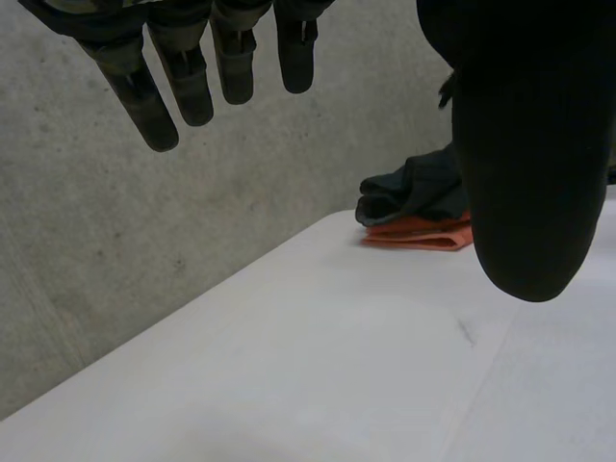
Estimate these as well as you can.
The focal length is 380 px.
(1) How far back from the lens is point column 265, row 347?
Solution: about 460 millimeters
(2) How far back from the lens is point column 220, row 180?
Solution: about 766 millimeters
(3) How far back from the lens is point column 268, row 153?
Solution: about 854 millimeters
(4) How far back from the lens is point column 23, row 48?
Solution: about 538 millimeters
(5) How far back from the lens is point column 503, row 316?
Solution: about 374 millimeters
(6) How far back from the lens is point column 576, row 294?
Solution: about 370 millimeters
